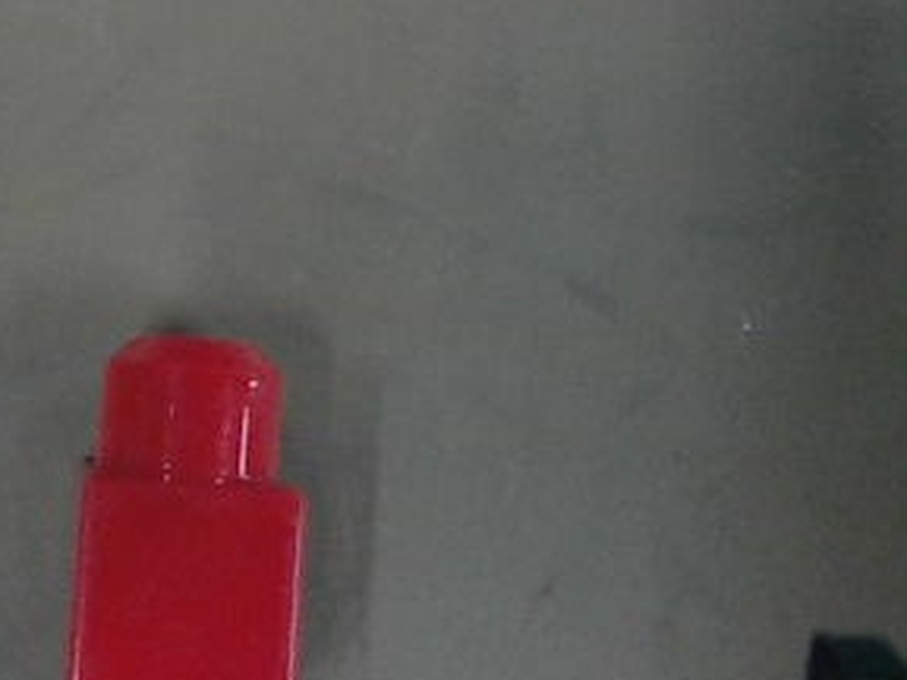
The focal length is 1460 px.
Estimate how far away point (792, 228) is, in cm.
25.1
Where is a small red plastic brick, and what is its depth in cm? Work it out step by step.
Pixel: (184, 637)
Edges: (81, 546), (301, 558)
Apparent size = √((301 - 81)² + (558 - 546)²) = 220 px
Physical size ≈ 3.0 cm
Distance = focal length · physical size / apparent size = 1460 · 3.0 / 220 = 19.9 cm
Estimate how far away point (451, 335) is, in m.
0.240
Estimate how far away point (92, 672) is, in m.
0.196
